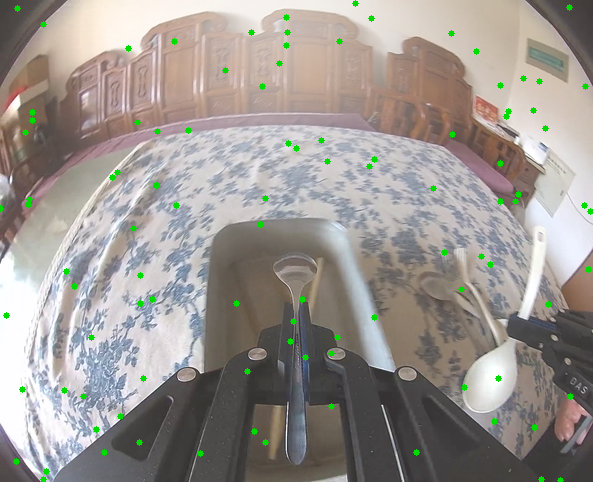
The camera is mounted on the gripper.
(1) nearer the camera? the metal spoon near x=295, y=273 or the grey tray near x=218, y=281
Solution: metal spoon
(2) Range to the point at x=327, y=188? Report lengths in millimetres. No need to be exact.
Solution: 351
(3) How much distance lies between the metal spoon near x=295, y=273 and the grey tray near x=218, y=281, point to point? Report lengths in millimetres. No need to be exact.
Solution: 87
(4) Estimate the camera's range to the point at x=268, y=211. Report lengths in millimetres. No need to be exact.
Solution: 305
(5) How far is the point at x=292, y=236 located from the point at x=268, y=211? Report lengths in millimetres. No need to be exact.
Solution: 92
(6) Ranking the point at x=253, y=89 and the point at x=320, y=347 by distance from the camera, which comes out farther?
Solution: point at x=253, y=89
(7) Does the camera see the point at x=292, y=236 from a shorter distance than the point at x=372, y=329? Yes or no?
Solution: No.
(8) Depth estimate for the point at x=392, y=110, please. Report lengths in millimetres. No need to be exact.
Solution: 796
